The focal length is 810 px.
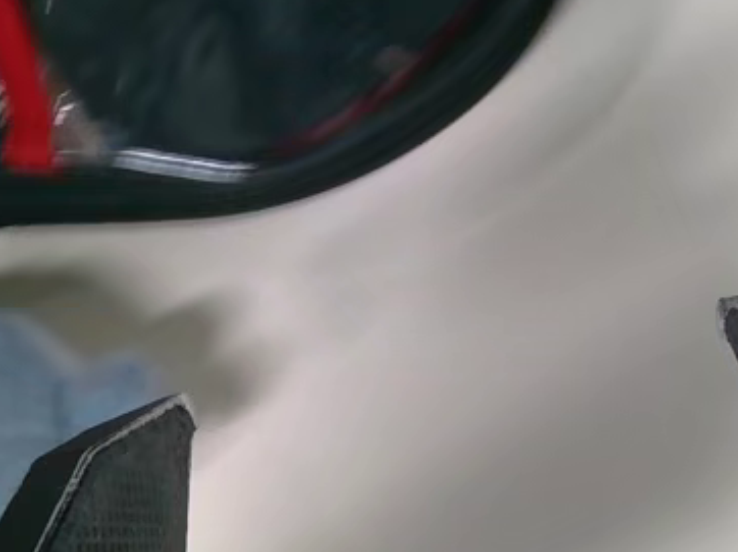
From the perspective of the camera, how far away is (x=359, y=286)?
0.645 ft

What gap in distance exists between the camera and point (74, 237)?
0.201 meters

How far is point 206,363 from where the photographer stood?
193mm

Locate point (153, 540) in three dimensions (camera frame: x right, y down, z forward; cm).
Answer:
(-2.3, 2.8, 8.4)

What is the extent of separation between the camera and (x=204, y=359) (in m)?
0.193

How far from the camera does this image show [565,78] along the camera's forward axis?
20.2 centimetres

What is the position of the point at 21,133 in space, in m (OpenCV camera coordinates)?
(-0.086, -0.035, 0.202)

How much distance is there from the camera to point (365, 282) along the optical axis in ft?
0.645

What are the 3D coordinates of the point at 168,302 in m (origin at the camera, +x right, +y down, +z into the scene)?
(-0.049, 0.007, 0.197)

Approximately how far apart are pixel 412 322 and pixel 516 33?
7.4 centimetres

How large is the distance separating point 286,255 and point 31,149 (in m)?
0.068

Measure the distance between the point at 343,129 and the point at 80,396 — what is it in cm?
8.8

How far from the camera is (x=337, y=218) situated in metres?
0.200

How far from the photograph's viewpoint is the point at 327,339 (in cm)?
19.4

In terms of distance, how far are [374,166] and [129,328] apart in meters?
0.071

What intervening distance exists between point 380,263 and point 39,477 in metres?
0.129

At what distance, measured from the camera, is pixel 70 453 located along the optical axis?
0.257 feet
